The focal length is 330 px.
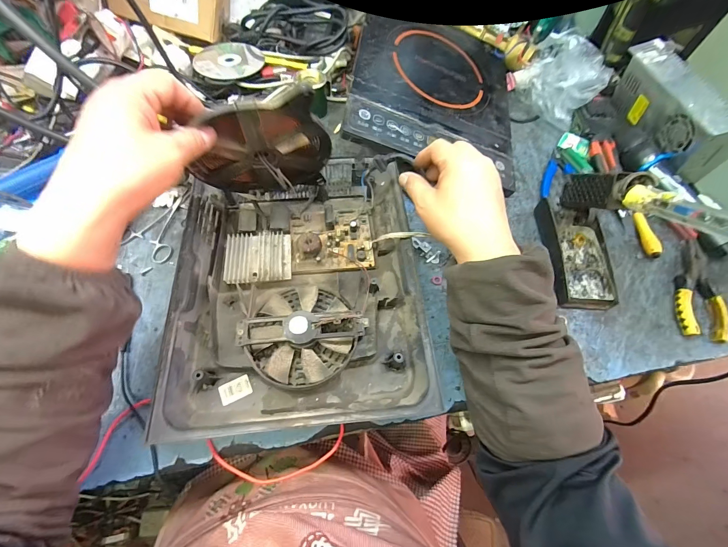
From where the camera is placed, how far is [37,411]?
0.22 meters

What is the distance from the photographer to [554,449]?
0.29 meters

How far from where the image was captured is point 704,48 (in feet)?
1.70

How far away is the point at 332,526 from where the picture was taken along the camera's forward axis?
27.2 cm

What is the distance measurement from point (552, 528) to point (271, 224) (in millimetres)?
417

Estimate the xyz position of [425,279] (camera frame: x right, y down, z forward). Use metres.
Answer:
(0.082, 0.008, 0.436)

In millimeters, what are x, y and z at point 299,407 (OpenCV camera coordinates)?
(-66, 137, 334)

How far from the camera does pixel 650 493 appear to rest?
1159 millimetres

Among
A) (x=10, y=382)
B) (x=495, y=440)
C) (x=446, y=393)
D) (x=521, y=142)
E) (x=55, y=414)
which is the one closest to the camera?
(x=10, y=382)

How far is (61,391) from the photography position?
9.21 inches

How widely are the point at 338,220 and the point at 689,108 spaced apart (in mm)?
537

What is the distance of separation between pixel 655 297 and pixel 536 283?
28.0cm

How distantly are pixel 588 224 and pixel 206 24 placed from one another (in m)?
0.71

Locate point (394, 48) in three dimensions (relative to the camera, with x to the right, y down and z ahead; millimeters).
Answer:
(50, -369, 533)

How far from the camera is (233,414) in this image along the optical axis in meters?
0.33

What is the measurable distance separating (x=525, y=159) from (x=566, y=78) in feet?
0.51

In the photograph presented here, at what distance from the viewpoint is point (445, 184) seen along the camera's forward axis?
1.057 ft

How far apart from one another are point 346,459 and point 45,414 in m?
0.33

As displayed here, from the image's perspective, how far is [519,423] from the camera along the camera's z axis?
29.3cm

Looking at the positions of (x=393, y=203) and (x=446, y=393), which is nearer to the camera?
(x=446, y=393)

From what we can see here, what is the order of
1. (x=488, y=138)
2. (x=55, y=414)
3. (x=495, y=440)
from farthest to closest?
(x=488, y=138), (x=495, y=440), (x=55, y=414)

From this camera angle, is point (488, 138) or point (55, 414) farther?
point (488, 138)

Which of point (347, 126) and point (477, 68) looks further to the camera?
point (477, 68)
